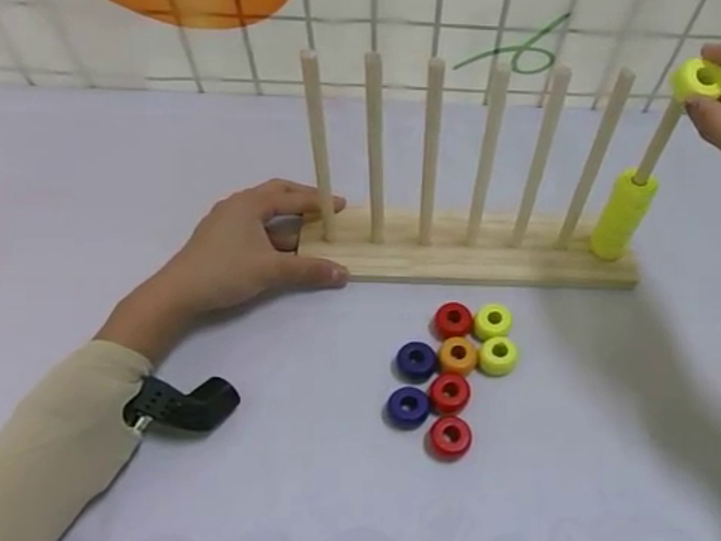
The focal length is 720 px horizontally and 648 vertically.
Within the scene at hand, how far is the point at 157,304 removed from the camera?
481mm

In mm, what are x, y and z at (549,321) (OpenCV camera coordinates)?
(141, 42, 534)

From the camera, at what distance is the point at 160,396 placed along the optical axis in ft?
1.53

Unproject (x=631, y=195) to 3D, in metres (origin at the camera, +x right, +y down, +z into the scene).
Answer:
(0.187, -0.057, 0.476)

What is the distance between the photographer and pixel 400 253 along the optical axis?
54.8cm

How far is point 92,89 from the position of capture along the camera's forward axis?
2.233 ft

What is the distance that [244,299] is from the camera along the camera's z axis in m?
0.51

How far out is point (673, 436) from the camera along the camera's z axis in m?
0.49

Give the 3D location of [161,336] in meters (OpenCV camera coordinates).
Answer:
(-0.123, 0.044, 0.485)

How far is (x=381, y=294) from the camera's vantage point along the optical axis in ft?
1.82

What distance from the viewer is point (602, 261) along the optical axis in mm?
550

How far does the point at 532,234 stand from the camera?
1.837 feet
